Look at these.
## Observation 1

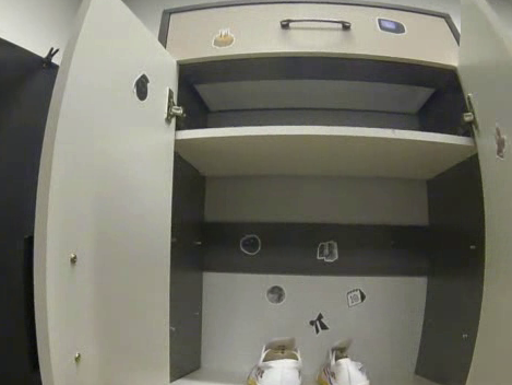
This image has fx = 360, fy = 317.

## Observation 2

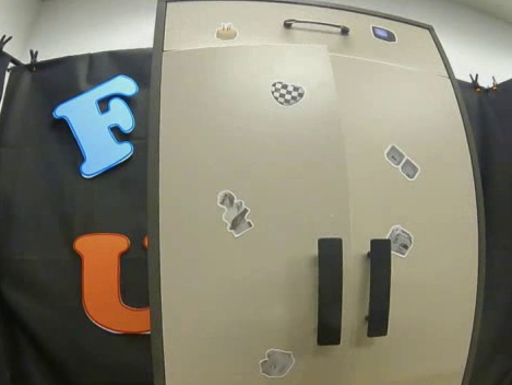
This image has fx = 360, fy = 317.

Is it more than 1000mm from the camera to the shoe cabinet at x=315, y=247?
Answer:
No
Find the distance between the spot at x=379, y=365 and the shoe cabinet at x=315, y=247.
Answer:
~232mm
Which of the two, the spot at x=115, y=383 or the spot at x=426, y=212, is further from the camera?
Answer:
The spot at x=115, y=383
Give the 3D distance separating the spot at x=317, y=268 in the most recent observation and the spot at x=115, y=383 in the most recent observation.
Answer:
~760mm
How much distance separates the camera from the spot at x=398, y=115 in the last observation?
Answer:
~514mm
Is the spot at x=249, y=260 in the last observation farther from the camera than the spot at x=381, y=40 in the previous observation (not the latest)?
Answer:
No
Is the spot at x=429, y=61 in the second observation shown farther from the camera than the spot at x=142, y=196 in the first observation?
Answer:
Yes
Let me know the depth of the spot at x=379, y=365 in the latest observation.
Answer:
~438mm
